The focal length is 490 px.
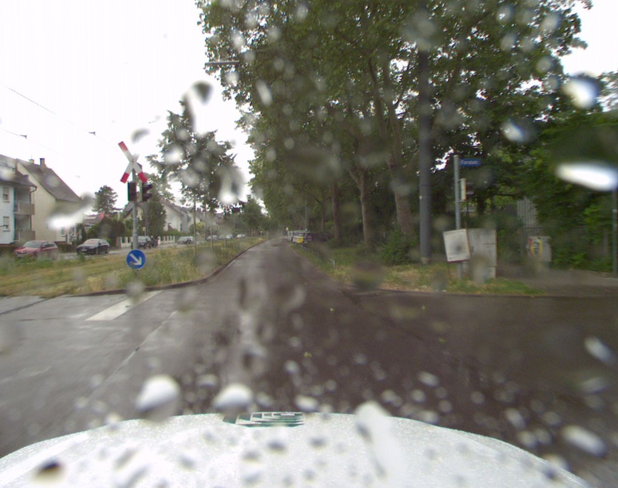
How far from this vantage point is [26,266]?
862 inches

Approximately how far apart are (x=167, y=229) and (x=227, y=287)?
8.16 ft

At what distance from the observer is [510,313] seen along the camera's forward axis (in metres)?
9.31

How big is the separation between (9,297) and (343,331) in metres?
9.55

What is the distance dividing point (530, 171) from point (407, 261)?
18.0ft

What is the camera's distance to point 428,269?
1793 centimetres

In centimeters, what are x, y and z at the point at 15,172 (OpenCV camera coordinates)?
(-2974, -710, 4566)

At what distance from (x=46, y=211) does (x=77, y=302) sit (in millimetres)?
50076

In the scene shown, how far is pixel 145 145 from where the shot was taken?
13.8 m

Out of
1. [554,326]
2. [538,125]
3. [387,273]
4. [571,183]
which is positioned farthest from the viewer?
[538,125]

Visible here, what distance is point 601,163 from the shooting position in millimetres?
14389

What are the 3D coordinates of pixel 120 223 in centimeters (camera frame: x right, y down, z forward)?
(-563, -58, 1377)

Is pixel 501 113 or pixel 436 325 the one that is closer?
pixel 436 325

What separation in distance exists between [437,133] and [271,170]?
19177 millimetres

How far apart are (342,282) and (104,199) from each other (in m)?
7.90

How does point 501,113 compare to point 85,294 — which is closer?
point 85,294

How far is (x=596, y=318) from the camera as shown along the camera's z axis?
8.66m

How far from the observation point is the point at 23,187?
4629cm

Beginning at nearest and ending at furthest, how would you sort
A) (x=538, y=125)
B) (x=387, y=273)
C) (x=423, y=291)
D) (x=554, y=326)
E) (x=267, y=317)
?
(x=554, y=326) < (x=267, y=317) < (x=423, y=291) < (x=387, y=273) < (x=538, y=125)

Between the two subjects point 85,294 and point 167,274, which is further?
point 167,274

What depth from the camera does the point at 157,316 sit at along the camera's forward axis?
45.7 ft

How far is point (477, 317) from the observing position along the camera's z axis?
29.1ft

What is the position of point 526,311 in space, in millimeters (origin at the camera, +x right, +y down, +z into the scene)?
(3890, 1218, 9463)
